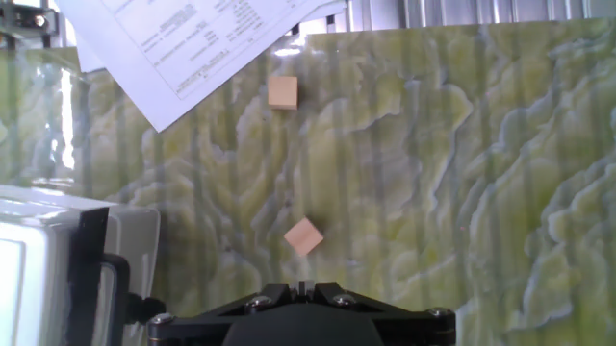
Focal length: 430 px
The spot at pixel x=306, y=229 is 2.8 centimetres above the table.
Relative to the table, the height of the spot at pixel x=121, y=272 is 15.8 centimetres.
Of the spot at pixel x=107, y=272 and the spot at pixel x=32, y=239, the spot at pixel x=32, y=239 is higher.
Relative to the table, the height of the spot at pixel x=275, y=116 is 0.0 centimetres.
